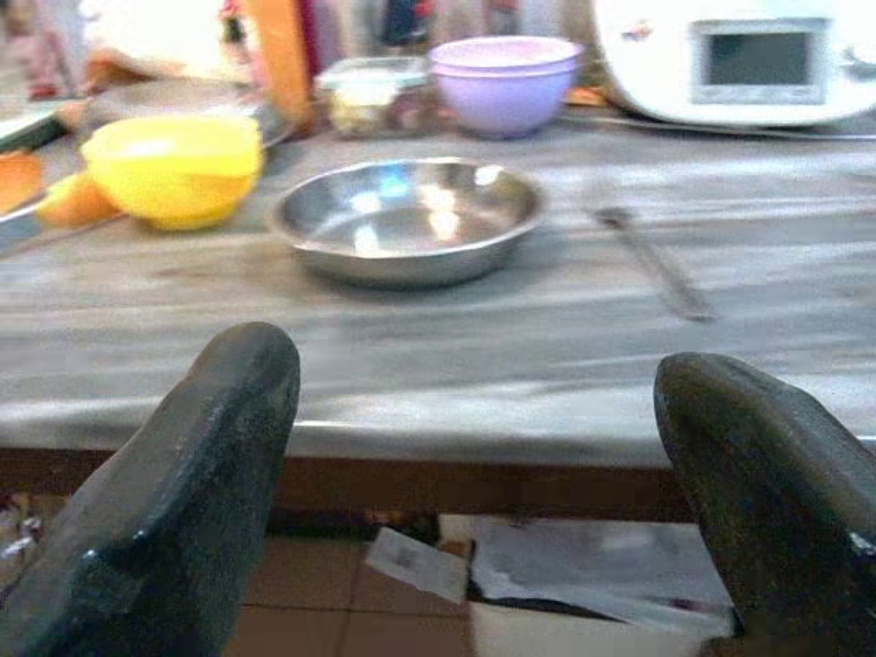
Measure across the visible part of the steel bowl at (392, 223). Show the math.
True size ≈ 15.3 cm
Edges: (276, 227), (541, 219)
Apparent size = sqrt((541 - 276)^2 + (227 - 219)^2) = 265 px
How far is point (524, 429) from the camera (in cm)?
21.8
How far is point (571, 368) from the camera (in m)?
0.250
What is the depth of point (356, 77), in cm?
56.0
